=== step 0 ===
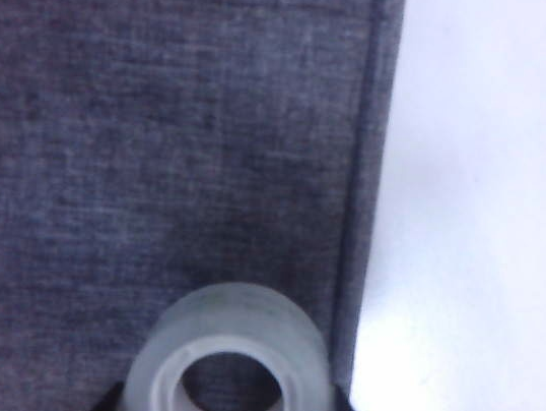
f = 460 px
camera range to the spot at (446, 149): 11.4 cm.
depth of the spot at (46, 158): 10.4 cm.
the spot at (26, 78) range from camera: 10.1 cm.
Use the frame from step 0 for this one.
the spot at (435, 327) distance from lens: 12.5 cm.
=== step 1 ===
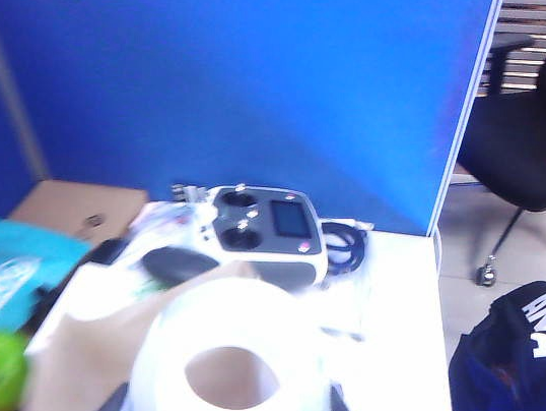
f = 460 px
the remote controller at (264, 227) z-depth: 54.3 cm.
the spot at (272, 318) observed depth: 10.1 cm.
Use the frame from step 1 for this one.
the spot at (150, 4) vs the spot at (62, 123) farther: The spot at (62, 123).
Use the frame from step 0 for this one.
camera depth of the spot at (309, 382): 9.4 cm.
